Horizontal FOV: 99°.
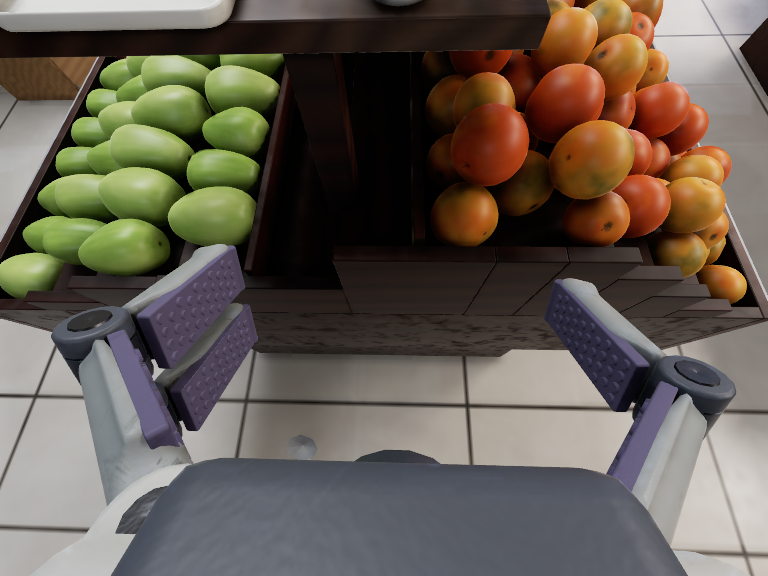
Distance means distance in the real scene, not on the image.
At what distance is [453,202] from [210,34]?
242 mm

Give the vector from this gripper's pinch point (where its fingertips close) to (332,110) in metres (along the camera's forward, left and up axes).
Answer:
(0.170, 0.052, 0.167)

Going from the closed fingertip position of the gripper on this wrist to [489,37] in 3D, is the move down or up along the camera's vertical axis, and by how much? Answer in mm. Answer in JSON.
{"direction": "up", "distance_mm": 175}

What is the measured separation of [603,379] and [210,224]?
18.80 inches

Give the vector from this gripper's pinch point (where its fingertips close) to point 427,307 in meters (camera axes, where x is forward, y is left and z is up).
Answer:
(0.371, -0.062, -0.026)

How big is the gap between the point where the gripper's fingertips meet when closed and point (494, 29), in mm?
209

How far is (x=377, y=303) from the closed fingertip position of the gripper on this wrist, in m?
0.360

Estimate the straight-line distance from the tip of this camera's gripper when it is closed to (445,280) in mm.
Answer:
284

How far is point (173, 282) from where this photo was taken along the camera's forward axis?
0.315 ft

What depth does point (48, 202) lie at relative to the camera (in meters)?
0.635

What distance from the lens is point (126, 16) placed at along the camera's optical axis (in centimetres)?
20.9

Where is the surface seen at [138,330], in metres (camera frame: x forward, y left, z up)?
(0.089, 0.066, -0.011)

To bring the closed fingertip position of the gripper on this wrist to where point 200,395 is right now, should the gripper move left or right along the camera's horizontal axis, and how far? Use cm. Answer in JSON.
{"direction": "left", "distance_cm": 6.3}

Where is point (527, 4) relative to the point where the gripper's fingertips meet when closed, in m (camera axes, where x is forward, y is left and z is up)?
(0.084, -0.090, 0.190)

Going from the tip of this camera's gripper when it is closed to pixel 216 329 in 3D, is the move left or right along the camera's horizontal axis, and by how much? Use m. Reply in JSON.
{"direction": "left", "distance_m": 0.066}

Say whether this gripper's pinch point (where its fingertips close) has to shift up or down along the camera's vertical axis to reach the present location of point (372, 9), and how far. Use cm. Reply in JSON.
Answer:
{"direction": "up", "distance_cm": 18.9}

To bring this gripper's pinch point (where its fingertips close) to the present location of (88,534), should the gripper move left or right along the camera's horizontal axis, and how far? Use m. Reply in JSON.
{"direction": "left", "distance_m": 0.040}

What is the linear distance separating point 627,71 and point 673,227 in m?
0.203

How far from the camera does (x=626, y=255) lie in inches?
14.05

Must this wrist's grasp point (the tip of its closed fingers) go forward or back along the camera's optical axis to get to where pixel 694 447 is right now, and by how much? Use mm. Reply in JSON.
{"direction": "back", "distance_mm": 63}
